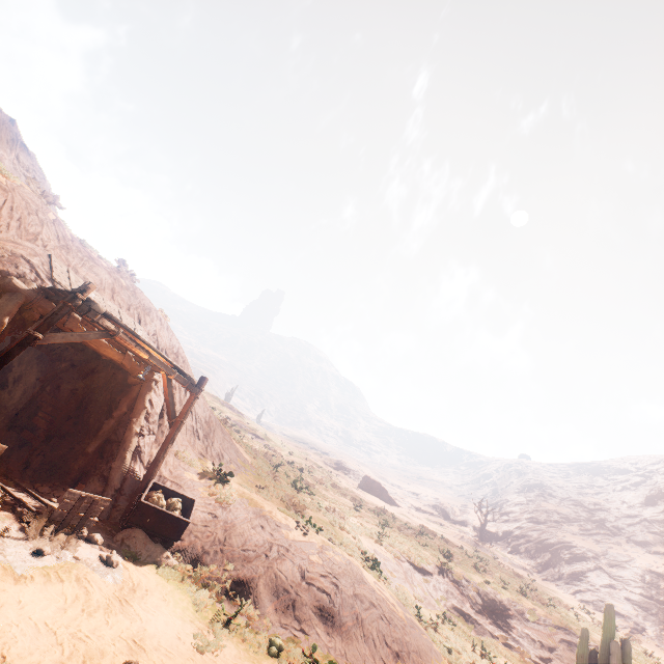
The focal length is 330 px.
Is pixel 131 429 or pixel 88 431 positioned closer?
pixel 131 429

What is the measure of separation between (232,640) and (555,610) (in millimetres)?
26241

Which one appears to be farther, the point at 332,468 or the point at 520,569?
the point at 332,468

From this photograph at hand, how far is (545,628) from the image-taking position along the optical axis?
18688 mm

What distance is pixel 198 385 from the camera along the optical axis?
445 inches

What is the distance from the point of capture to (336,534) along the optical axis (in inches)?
607

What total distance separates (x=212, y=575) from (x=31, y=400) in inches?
409

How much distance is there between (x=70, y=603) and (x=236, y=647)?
340 centimetres

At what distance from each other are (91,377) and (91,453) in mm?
2769

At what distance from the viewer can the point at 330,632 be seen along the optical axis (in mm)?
8820

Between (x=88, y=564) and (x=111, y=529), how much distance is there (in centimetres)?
241

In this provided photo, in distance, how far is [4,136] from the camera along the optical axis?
31.8 metres

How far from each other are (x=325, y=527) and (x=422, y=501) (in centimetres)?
5559

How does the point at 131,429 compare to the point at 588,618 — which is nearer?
the point at 131,429

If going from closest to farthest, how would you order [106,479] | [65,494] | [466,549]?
[65,494], [106,479], [466,549]

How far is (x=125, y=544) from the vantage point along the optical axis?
839 cm

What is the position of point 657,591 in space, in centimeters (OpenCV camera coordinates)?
(3435, 2745, 3506)

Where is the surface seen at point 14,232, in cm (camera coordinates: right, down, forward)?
(-925, -288, 966)

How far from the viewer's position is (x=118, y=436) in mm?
11320

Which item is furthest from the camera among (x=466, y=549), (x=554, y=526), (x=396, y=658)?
(x=554, y=526)

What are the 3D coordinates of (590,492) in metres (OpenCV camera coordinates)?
(51.36, 31.81, 65.88)

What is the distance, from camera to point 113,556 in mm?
7500

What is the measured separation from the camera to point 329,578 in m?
10.0
